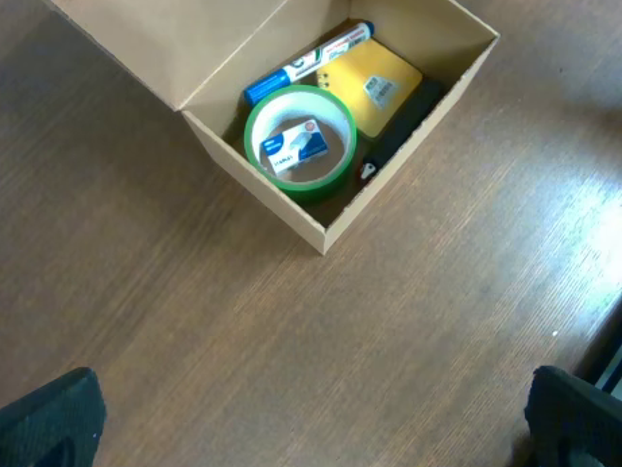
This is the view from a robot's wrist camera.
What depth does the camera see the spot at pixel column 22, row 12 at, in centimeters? About 43.4 centimeters.
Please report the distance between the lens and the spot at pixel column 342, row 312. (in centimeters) About 37.5 centimeters.
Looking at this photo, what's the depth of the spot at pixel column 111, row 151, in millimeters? About 406 millimeters.
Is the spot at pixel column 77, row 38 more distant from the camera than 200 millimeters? Yes.
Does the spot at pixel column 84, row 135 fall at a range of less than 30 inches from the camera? Yes.
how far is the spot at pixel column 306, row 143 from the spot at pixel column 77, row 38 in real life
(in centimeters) About 25.3 centimeters.
